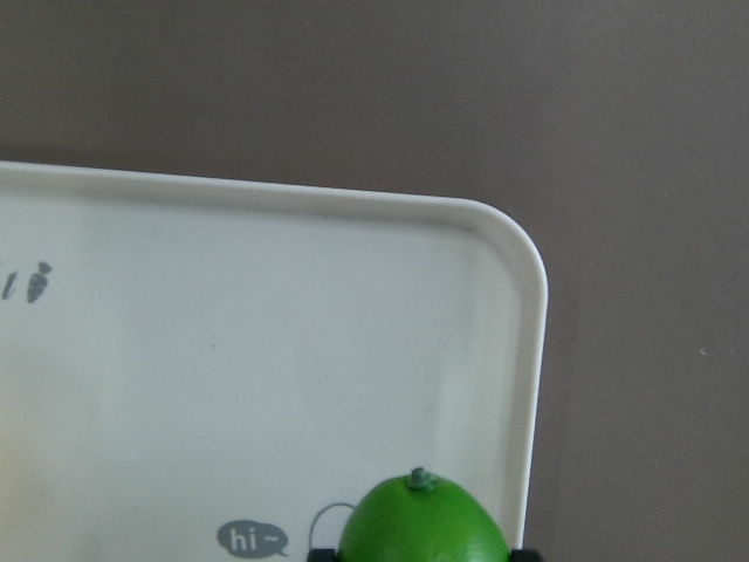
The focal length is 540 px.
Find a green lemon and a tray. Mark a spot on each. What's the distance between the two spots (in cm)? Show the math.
Green lemon: pixel (417, 518), depth ≈ 13.9 cm
Tray: pixel (232, 354), depth ≈ 21.1 cm
Difference in the image plane ≈ 7.4 cm
Depth difference = 21.1 − 13.9 = 7.2 cm
Total distance = √(difference in the image plane² + depth difference²) = √(7.4² + 7.2²) = 10.3 cm
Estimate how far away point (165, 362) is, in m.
0.21
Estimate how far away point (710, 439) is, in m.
0.21
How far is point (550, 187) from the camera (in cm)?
20.4
